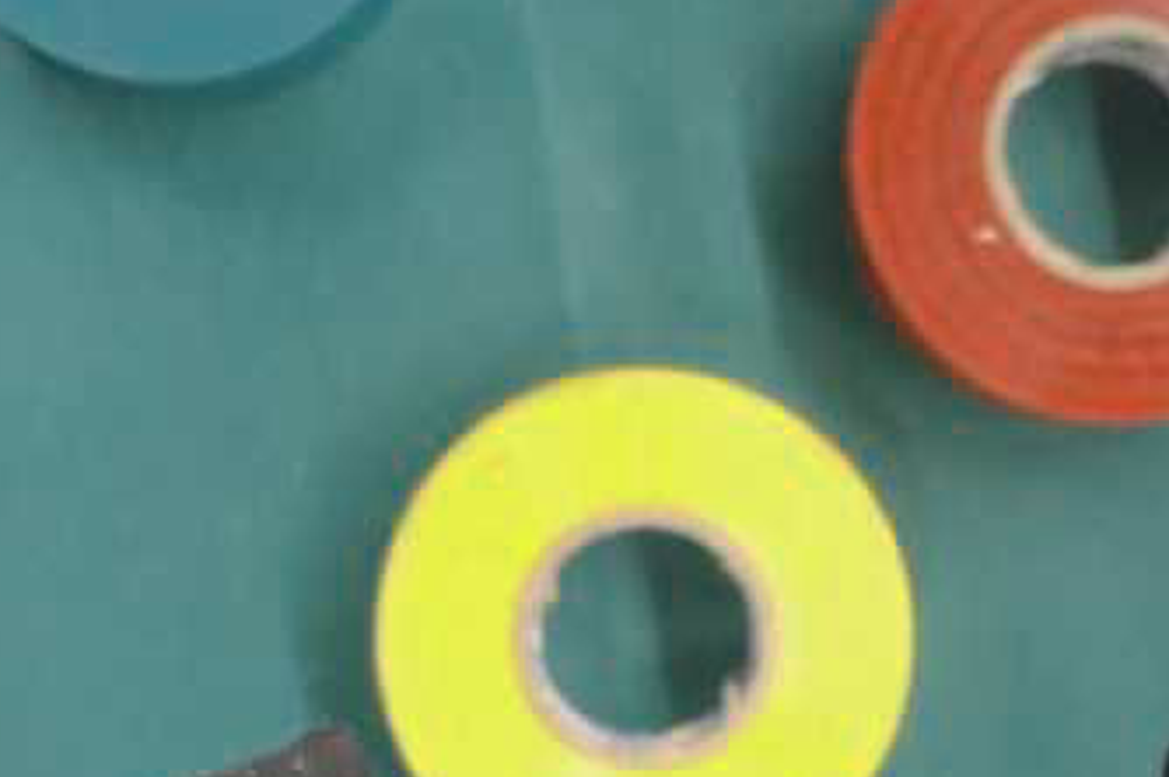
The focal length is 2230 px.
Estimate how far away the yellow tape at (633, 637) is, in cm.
31.7
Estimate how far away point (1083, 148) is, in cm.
33.0
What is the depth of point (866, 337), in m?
0.331
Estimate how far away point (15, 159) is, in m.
0.323
